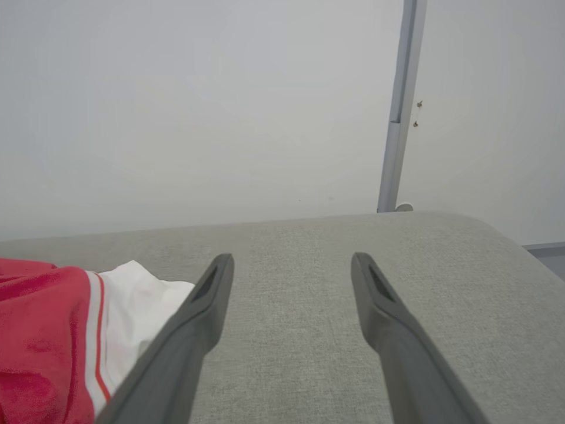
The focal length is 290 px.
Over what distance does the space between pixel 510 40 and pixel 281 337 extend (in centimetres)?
67.8

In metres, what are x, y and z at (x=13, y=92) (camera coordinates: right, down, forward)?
(-0.431, -0.192, 0.457)

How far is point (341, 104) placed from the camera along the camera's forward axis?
514 mm

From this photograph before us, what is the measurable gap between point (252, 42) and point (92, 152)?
336 mm

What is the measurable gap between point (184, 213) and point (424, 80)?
540mm

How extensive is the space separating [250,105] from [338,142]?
174mm

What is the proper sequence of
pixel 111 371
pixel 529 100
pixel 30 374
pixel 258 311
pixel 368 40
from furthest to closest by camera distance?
pixel 529 100
pixel 368 40
pixel 258 311
pixel 111 371
pixel 30 374

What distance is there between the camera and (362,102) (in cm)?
51.5

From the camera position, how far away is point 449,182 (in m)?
0.68

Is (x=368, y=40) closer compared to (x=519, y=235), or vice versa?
(x=368, y=40)

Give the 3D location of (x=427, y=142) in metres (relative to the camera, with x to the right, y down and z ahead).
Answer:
(0.312, -0.150, 0.628)

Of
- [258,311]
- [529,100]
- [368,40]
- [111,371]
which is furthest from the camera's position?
[529,100]

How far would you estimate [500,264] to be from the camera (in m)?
0.33

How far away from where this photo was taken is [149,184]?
553 millimetres

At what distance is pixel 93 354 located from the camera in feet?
0.69

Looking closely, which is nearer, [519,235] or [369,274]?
[369,274]

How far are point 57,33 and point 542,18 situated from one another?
835mm

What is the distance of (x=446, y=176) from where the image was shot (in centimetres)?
67.0

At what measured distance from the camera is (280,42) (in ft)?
1.51

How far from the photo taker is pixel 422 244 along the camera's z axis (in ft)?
1.20

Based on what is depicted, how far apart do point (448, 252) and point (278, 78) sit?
14.39 inches

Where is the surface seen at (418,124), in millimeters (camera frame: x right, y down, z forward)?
(282, -182, 606)

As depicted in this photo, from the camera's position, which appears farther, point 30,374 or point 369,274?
point 30,374
